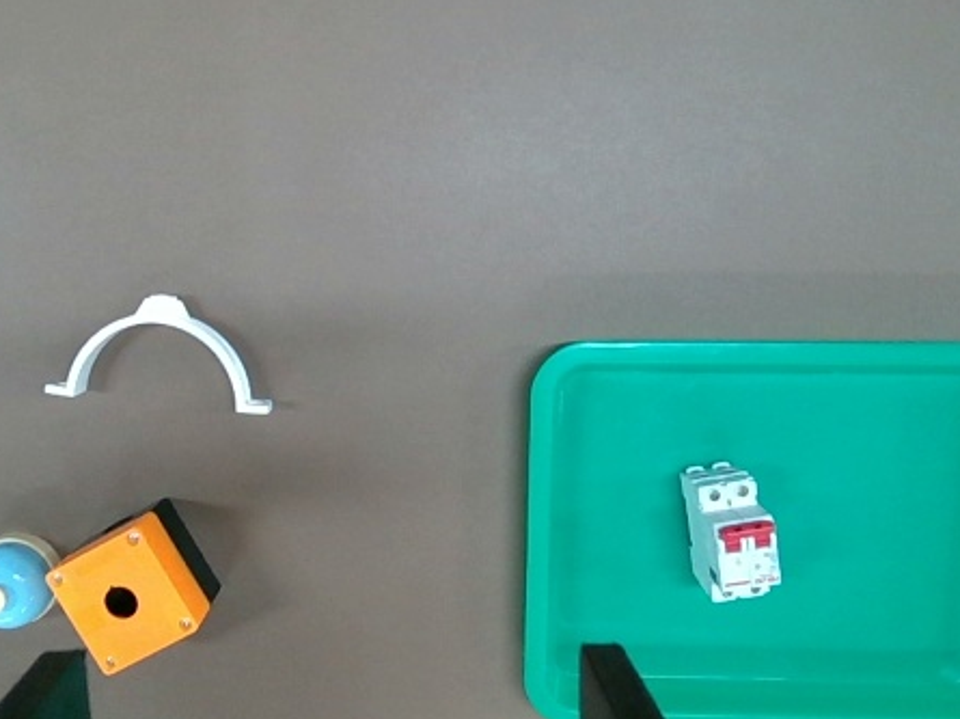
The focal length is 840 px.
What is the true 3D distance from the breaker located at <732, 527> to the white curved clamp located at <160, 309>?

~38.2 cm

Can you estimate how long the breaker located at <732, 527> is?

~8.6 cm

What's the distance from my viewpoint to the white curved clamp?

~55.1 cm

